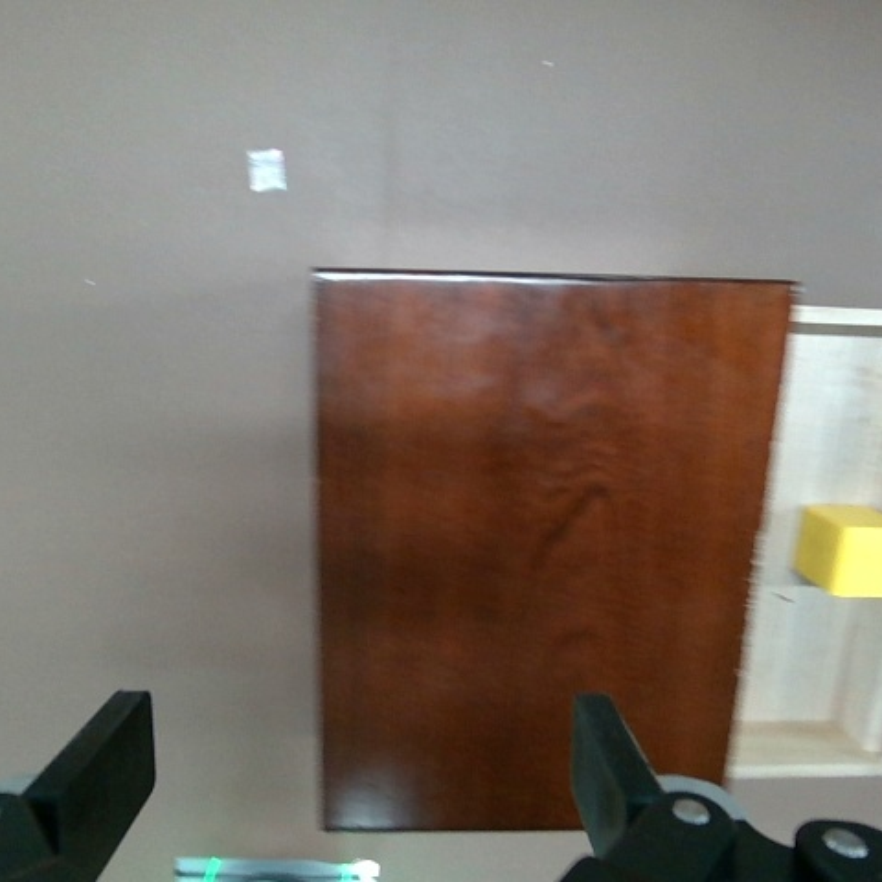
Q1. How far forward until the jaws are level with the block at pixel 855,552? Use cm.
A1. 29.0 cm

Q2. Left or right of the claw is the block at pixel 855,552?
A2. right

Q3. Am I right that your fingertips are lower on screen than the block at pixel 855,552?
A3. yes

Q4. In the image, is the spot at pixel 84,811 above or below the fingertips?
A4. below

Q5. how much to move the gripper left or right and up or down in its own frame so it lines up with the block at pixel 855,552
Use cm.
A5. 29.7 cm right; 3.0 cm down

